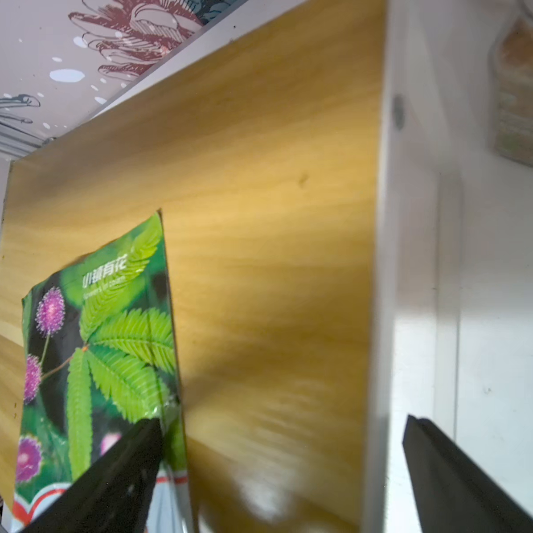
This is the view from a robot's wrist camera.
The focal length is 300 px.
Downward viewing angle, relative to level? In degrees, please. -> 52
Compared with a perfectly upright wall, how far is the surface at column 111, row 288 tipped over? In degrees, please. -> 86
